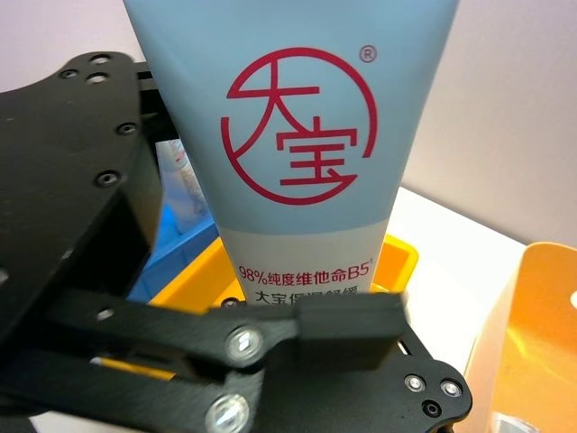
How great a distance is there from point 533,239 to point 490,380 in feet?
1.00

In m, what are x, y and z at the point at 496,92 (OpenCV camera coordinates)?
(0.231, -0.138, 0.393)

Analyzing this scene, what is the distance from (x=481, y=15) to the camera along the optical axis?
36.3 centimetres

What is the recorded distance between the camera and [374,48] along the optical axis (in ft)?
0.26

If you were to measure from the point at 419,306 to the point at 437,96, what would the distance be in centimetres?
25.6

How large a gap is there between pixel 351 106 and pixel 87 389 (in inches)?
3.21

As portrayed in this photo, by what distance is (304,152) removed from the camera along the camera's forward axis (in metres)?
0.09

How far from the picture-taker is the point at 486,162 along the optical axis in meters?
0.44

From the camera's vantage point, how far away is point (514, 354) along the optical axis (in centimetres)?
34.2

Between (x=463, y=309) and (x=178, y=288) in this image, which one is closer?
(x=178, y=288)

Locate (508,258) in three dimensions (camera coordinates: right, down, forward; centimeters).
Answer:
(26.9, 5.2, 43.2)

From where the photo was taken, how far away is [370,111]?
88 mm

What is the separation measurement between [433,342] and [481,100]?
27.7 centimetres

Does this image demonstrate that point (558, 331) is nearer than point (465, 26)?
Yes

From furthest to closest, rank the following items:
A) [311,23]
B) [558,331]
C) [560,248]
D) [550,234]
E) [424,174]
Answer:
1. [424,174]
2. [550,234]
3. [558,331]
4. [560,248]
5. [311,23]

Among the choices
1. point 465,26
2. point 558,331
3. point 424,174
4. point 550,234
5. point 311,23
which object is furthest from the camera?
point 424,174

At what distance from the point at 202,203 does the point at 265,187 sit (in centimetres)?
32.0

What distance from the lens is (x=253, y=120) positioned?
0.293 feet

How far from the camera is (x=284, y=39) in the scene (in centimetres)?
7.8

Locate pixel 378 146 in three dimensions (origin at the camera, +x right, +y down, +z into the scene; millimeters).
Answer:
(24, -19, 96)

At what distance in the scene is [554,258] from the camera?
0.30m

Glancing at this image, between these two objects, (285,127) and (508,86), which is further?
(508,86)

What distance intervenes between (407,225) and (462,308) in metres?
0.13
